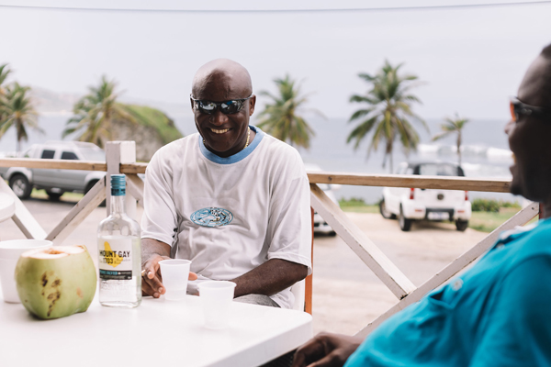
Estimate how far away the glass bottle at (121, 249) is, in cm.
130.4
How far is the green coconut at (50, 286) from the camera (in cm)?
120.5
